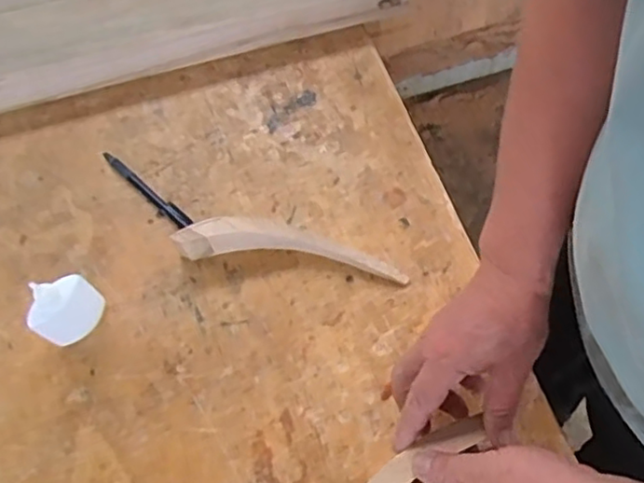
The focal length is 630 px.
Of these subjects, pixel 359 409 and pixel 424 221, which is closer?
pixel 359 409

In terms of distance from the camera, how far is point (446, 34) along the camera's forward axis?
1.625 meters

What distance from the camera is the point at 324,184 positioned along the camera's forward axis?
62.1cm

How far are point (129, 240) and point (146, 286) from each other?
51 millimetres

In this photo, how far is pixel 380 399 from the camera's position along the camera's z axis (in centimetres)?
53.5

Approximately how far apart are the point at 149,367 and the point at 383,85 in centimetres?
36.4

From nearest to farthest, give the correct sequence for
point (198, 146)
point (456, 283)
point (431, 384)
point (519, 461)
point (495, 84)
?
point (519, 461)
point (431, 384)
point (456, 283)
point (198, 146)
point (495, 84)

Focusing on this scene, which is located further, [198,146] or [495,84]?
[495,84]

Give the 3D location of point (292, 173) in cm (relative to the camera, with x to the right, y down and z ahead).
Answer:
(-2.8, -6.8, 62.9)

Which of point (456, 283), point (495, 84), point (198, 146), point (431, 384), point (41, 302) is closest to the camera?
point (431, 384)

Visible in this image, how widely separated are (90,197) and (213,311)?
17.1 cm

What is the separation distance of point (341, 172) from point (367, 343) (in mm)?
173

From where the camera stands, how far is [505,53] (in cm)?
162.2

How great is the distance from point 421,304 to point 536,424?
139 millimetres

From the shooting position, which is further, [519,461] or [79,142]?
[79,142]

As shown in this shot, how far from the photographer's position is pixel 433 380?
43.7cm

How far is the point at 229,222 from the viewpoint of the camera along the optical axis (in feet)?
1.862

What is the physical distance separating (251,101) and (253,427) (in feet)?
1.083

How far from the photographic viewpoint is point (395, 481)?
45.6 cm

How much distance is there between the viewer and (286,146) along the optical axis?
0.643 metres

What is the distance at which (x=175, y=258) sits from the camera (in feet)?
1.989

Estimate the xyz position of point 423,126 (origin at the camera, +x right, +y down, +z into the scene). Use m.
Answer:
(0.275, -0.311, 1.648)

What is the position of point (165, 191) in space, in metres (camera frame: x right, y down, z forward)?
(-0.147, -0.050, 0.626)
